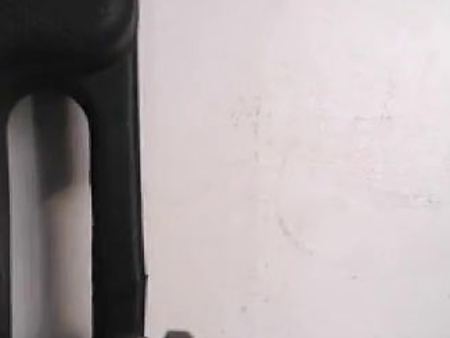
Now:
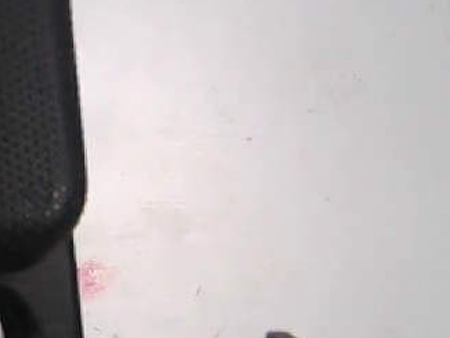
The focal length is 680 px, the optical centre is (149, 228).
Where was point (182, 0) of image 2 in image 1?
out of view
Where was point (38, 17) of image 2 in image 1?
out of view
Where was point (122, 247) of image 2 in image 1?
out of view
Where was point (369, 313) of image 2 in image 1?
out of view
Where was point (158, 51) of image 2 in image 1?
out of view
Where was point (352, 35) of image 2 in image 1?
out of view
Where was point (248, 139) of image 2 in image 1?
out of view
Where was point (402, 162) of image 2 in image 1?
out of view
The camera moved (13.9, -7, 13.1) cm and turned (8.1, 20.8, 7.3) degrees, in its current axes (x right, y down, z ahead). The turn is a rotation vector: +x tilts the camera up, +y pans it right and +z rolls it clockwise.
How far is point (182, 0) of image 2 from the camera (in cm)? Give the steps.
Match in image 1: out of view, so can't triangulate
Estimated depth ≈ 19.8 cm
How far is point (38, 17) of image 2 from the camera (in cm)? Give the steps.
Match in image 1: out of view, so can't triangulate
Estimated depth ≈ 12.8 cm
